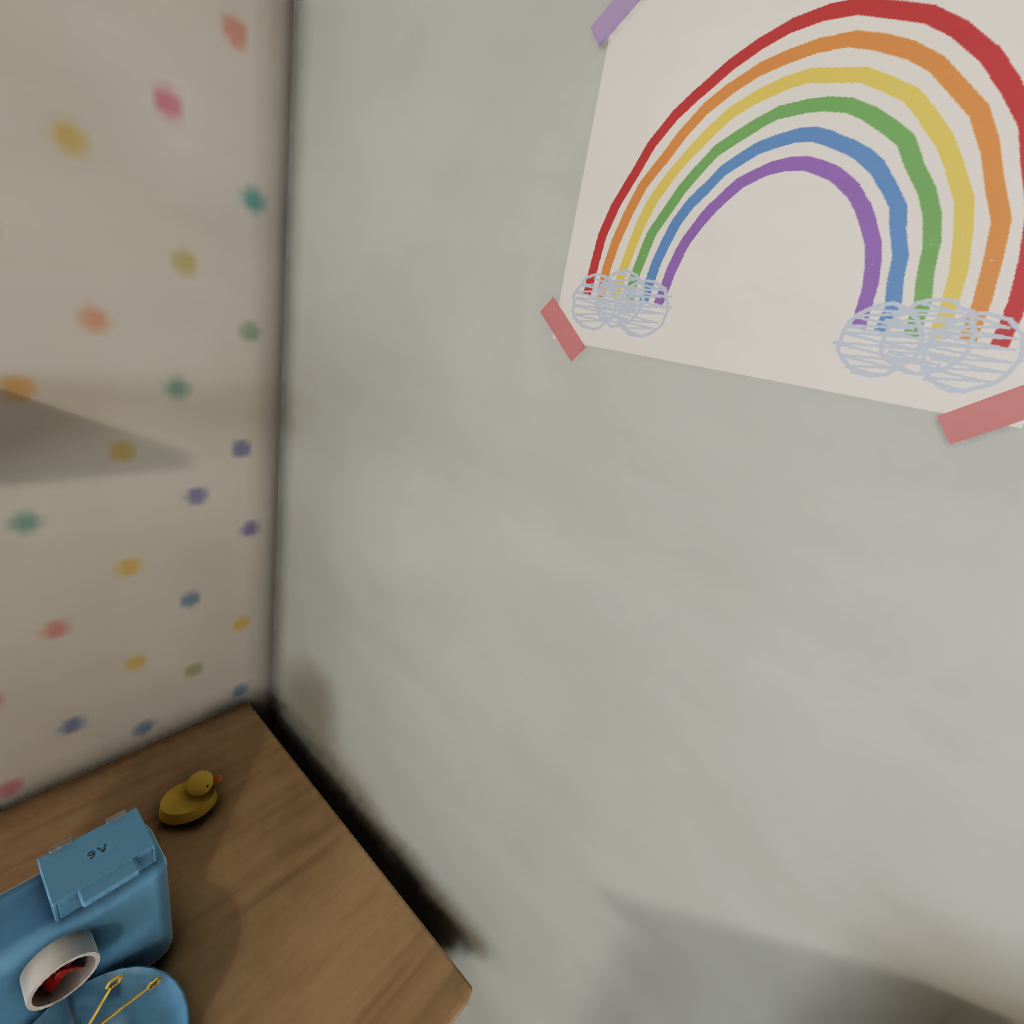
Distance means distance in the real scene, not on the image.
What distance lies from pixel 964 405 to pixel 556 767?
16.32 inches

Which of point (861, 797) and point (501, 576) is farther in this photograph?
point (501, 576)

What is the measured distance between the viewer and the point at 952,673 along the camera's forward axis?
272 mm

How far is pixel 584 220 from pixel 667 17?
4.53 inches

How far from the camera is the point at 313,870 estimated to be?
621mm

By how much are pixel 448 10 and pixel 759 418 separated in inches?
16.27

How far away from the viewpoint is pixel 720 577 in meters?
0.342

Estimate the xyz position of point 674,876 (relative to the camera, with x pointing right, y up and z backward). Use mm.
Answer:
(134, -301, -409)

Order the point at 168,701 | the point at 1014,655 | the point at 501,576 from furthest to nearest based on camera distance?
the point at 168,701 > the point at 501,576 > the point at 1014,655

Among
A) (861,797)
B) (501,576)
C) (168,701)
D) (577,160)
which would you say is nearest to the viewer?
(861,797)

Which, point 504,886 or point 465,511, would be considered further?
point 504,886

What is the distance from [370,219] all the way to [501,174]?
172 mm

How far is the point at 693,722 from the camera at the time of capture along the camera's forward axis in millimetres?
374

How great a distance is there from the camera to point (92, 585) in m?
0.589

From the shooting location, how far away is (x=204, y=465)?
632mm

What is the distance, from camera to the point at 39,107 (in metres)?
0.416

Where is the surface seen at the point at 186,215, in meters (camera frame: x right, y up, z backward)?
(-0.341, 0.311, -0.518)

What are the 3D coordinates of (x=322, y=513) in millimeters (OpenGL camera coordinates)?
(-252, -2, -657)

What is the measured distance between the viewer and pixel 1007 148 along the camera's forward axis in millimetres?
226

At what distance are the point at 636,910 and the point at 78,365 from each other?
29.42 inches

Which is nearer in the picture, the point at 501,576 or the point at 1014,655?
the point at 1014,655

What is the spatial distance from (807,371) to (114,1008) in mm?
784

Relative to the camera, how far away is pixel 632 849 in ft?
1.415
